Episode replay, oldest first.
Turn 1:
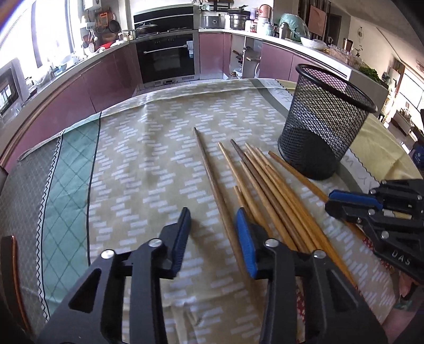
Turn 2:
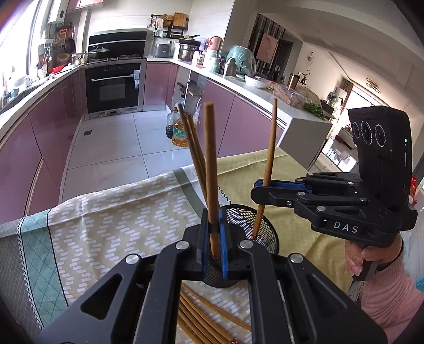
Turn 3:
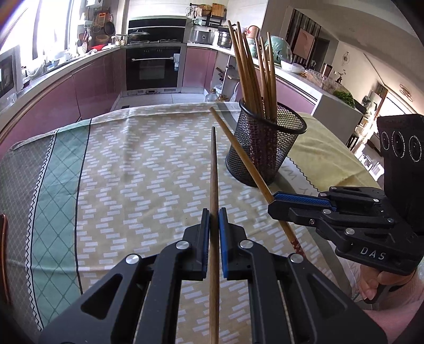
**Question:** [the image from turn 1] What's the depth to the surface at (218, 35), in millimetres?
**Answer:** 1603

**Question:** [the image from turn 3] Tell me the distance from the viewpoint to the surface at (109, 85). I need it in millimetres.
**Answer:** 1352

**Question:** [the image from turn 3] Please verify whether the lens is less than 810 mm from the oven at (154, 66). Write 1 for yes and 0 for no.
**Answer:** 0

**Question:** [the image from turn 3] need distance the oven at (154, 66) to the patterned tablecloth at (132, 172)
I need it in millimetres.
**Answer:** 2243

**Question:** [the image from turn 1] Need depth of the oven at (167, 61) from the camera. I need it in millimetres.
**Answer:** 1762

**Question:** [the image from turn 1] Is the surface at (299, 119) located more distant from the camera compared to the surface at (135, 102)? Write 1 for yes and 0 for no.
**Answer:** 0

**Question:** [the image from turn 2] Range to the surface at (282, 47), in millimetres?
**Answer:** 2977

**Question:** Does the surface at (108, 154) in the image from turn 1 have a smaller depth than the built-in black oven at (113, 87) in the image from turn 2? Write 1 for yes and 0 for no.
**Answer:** 1

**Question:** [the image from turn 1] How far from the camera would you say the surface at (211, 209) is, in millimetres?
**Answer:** 132

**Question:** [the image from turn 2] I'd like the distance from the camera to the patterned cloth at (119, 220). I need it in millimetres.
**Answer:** 225

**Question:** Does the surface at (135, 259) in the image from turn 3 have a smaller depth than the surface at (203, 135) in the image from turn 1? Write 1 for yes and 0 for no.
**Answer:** 1

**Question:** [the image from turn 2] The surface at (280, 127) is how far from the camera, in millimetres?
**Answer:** 687

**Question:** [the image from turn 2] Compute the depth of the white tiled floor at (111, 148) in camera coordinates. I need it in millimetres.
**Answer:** 1400

